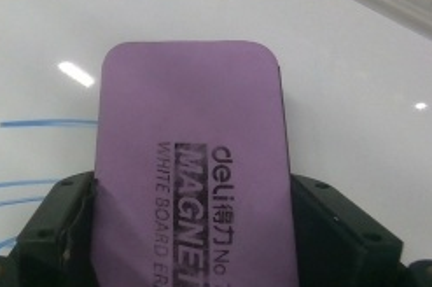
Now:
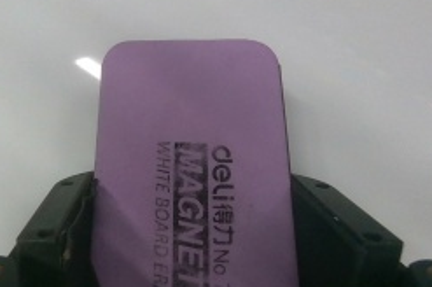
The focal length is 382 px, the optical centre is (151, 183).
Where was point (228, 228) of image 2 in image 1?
moved
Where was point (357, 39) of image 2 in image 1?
hidden
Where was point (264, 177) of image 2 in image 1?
moved
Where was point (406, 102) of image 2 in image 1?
hidden
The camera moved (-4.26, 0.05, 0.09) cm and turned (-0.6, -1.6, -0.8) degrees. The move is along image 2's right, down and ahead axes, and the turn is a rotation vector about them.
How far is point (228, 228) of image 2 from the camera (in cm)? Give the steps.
Same point in image 1: it moved, so can't triangulate
Depth by eye: about 8.2 cm
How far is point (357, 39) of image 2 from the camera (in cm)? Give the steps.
Same point in image 1: hidden, so can't triangulate
Depth by eye: about 14.1 cm
